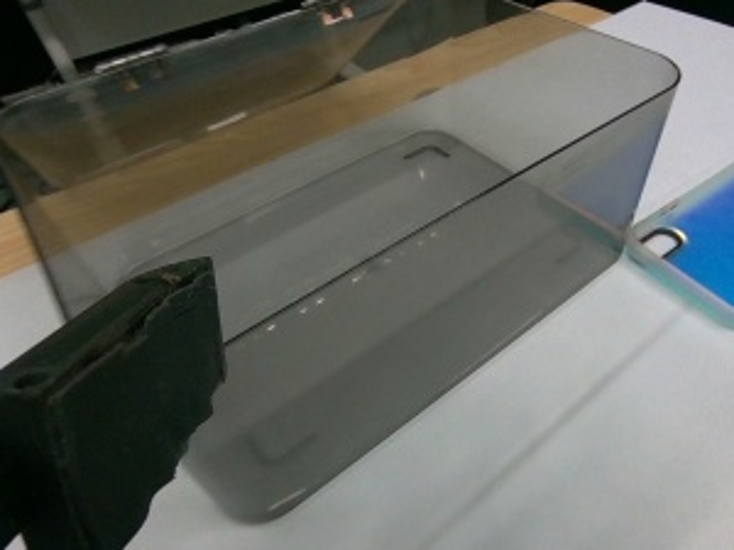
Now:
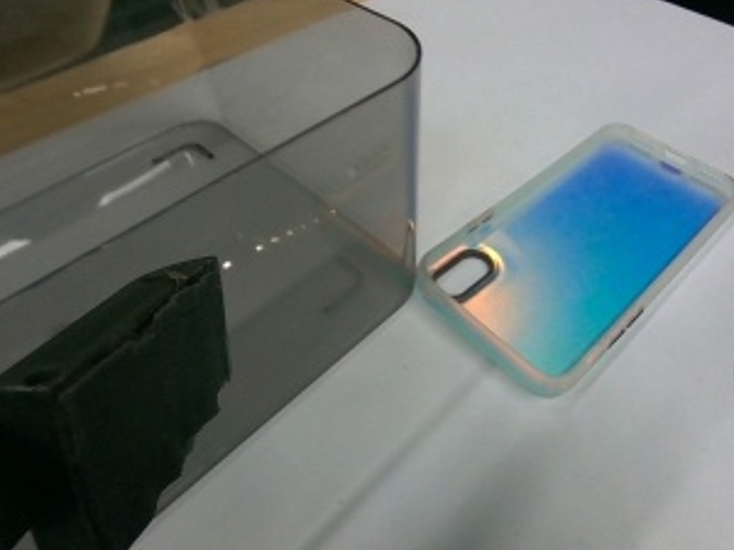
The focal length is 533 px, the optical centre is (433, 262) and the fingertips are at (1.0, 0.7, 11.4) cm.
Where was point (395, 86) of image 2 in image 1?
[653, 100]
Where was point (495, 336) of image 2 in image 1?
[695, 284]
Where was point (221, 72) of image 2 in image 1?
[449, 93]
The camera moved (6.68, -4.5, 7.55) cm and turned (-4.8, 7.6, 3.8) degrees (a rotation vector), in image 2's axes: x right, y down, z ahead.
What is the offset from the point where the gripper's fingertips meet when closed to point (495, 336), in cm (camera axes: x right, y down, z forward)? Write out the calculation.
Match in image 1: (695, 284)
Lens distortion: small
With the camera's turn undone = (695, 284) rotated by (4.8, -7.6, -3.8) degrees = (612, 225)
Disparity in x = 612 - 495 = 117 px
Pixels from centre = 612 - 433 = 179 px
Depth = (focal length · move right - pixels from centre · move ahead) / disparity = (533 · 6.68 - 179 · 7.55) / 117 = (3560.44 - 1351.45) / 117 = 2208.99 / 117 = 18.9 cm
Right of the camera = (x - centre x) · depth / focal length = (495 - 433) · 18.9 / 533 = 2.2 cm
Down from the camera = (y - centre y) · depth / focal length = (336 - 262) · 18.9 / 533 = 2.6 cm
Offset = (right, down, depth) - fingertips = (2.2, 2.6, 18.9) - (1.0, 0.7, 11.4) = (1.2, 1.9, 7.5) cm
Between the fingers? no
